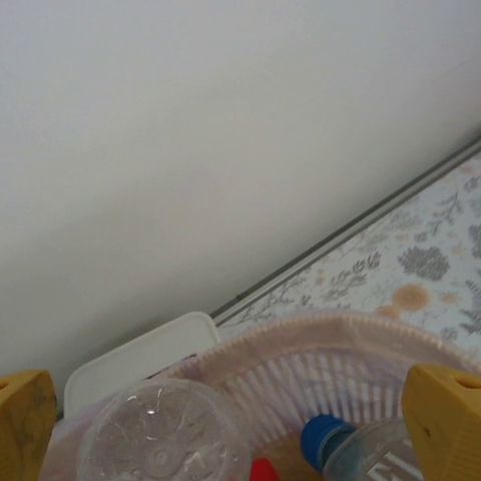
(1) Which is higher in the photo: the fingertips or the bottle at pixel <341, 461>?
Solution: the fingertips
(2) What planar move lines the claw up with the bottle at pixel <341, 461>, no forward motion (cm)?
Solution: right by 5.8 cm / down by 11.2 cm
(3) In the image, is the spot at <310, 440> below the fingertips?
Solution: yes
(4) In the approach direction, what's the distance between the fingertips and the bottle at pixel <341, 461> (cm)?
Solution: 6.1 cm
